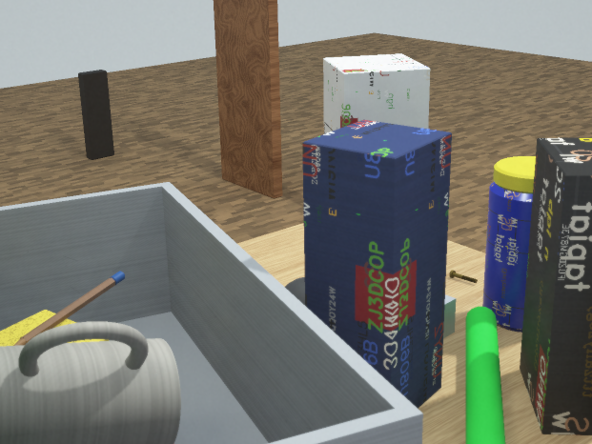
> Distance of the box at (380, 246) from camera < 330 mm?
no
> Along the camera's optical axis, how much farther is pixel (179, 363) than the mug at (78, 396), in mm? Answer in a sentence.
Pixel (179, 363) is more remote from the camera than the mug at (78, 396) by 199 mm.
> distance camera the pencil at (72, 308)
Report lengths in mm. Answer in a sentence.
The distance from the camera to the pencil at (72, 308) is 622 mm.
> Compute the norm of the vector from the mug at (78, 396) to the box at (380, 246). Report lengths in mm. Answer in a sentence.
The straight-line distance between the mug at (78, 396) and the box at (380, 246) is 205 mm.
> What's the z-distance of pixel (132, 441) from the camera, in mm? Tell me briefly.
Pixel (132, 441) lies at roughly 506 mm from the camera.
